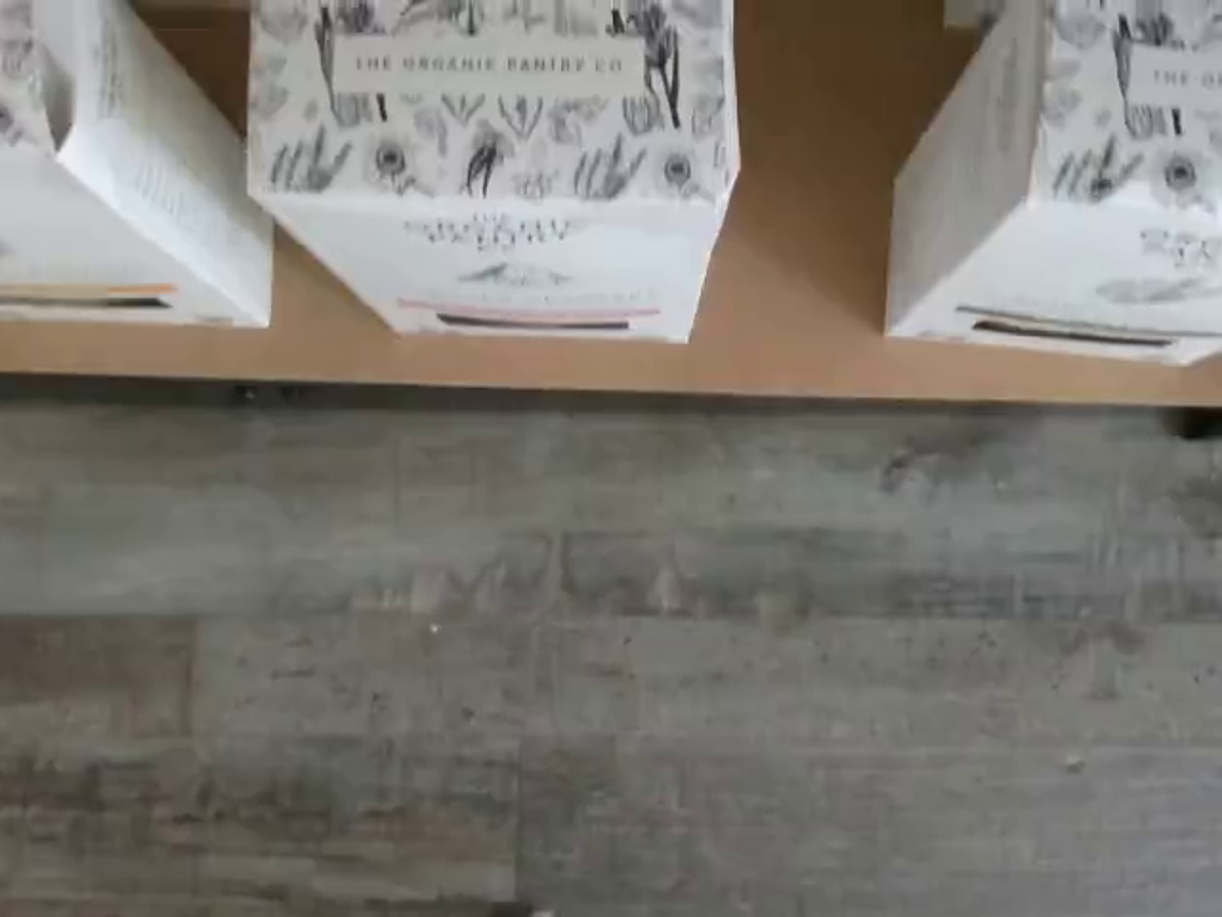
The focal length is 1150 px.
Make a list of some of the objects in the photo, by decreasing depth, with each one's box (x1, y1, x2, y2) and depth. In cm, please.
1. white cardboard box: [0, 0, 273, 327], 32.6 cm
2. white cardboard box: [250, 0, 739, 342], 28.5 cm
3. white cardboard box: [888, 0, 1222, 363], 28.4 cm

